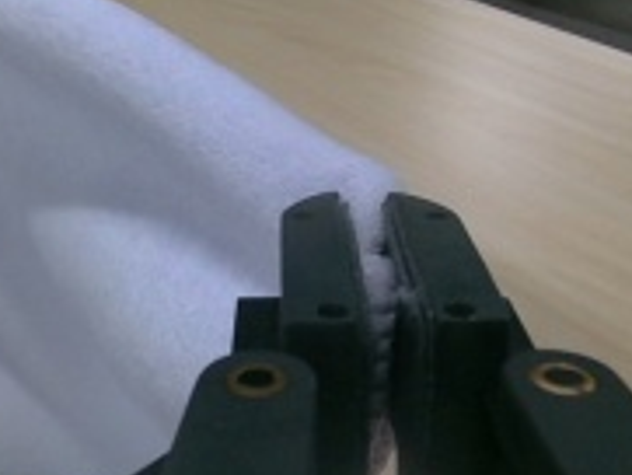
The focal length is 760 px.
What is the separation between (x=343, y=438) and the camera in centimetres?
7.8

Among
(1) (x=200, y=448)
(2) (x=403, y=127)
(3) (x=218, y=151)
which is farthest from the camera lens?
(2) (x=403, y=127)

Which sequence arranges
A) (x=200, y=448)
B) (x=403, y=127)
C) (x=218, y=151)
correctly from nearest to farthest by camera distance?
(x=200, y=448) → (x=218, y=151) → (x=403, y=127)

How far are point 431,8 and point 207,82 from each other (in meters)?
0.397

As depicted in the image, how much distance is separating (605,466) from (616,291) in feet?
0.928

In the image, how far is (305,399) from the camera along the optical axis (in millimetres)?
66

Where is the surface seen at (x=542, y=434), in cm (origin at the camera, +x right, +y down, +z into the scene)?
(1.8, 1.6, 6.2)

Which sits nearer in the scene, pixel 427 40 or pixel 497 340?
pixel 497 340

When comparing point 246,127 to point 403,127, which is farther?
point 403,127

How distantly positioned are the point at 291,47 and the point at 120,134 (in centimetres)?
35.1

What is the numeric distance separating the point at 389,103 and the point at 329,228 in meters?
0.352

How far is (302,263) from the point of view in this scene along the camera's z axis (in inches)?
3.45

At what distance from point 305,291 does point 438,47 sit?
16.64 inches

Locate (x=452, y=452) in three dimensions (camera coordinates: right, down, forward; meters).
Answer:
(0.014, 0.022, 0.079)

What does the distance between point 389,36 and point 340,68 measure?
0.147ft

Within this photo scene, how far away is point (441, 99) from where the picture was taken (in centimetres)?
43.6

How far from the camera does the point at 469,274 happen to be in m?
0.086

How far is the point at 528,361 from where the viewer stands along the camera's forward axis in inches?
2.85

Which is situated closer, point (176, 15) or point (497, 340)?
point (497, 340)

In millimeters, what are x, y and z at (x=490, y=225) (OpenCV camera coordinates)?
(82, -6, 359)

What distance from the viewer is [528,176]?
1.246 feet

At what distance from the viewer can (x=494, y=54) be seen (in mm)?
464

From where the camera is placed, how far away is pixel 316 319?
77 mm
